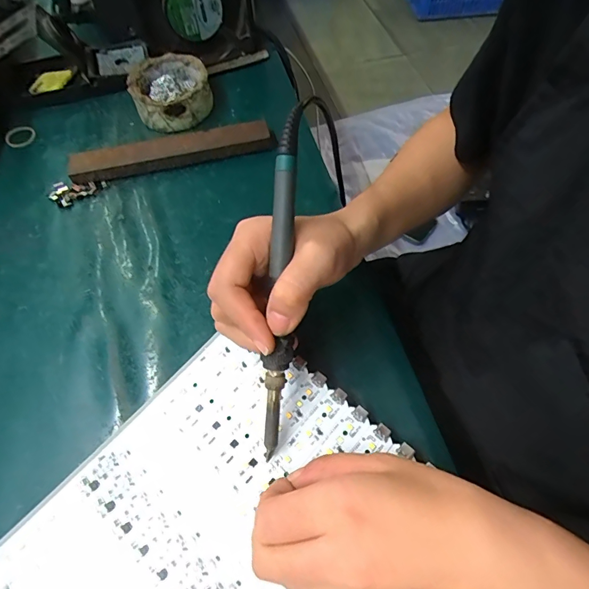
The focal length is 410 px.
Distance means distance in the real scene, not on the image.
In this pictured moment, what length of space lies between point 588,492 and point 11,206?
22.12 inches

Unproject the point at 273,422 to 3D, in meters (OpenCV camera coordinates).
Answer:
(-0.012, 0.076, 0.246)

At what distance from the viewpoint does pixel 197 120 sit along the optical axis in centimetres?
45.0

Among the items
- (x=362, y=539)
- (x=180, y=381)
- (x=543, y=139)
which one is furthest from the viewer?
(x=180, y=381)

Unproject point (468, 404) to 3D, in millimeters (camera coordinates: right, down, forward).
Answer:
(153, 97, 365)

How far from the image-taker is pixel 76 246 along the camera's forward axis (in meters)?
0.369

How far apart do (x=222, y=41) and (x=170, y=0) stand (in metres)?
0.075

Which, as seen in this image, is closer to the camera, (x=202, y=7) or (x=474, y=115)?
(x=474, y=115)

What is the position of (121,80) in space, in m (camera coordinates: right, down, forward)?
(-0.206, -0.255, 0.494)

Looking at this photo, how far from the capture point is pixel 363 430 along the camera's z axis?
259mm

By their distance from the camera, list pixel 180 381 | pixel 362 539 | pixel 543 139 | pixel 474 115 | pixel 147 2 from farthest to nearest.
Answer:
pixel 147 2
pixel 474 115
pixel 180 381
pixel 543 139
pixel 362 539

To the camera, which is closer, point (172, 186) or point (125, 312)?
point (125, 312)

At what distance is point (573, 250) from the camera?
22.8 cm

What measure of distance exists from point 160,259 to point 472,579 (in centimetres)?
30.1

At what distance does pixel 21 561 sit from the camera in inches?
9.46

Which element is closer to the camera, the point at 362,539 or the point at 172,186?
the point at 362,539

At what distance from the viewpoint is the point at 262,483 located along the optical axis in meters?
0.252

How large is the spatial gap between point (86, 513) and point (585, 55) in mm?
365

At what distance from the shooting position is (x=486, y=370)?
1.096 ft

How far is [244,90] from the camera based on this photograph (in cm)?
48.1

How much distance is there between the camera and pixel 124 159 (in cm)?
40.3

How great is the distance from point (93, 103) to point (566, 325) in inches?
20.72
